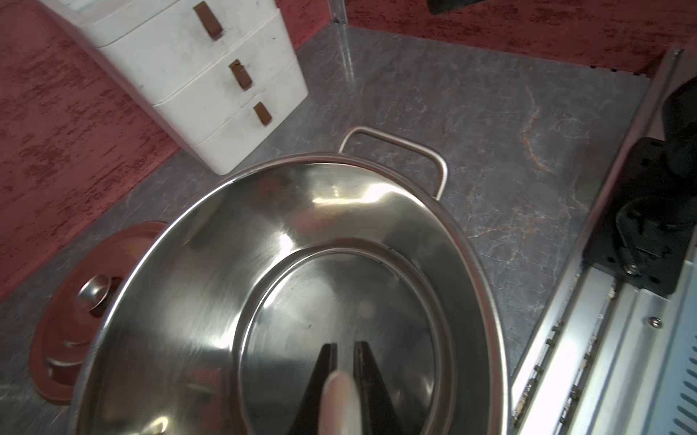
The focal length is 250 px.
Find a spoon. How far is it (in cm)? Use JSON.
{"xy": [339, 399], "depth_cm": 6.7}
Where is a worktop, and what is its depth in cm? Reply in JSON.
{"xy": [489, 131], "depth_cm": 39.9}
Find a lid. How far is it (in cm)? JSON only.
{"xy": [68, 338], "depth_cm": 36.2}
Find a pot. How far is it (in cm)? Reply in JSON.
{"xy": [211, 233], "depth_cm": 23.4}
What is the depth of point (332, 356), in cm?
8.6
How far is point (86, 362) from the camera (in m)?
0.161
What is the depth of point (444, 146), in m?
0.404
